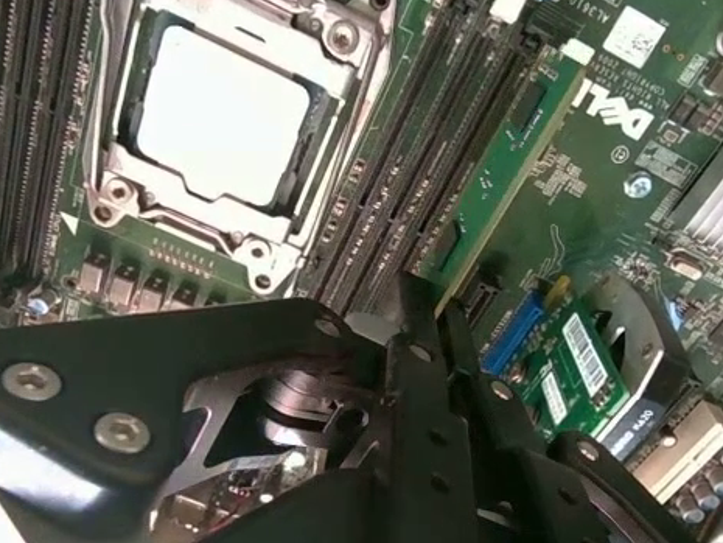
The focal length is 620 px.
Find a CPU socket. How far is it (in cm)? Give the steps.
Pixel: (230, 117)
Edge pixels: (92, 110), (354, 141)
Size in the image = sqrt((354 - 92)^2 + (141 - 110)^2) = 264 px
Real size ≈ 7.8 cm
Distance = focal length * real size / size in the image = 620 * 7.8 / 264 = 18.3 cm
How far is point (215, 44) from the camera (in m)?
0.167
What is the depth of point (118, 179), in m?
0.189
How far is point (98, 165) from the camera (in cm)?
19.1
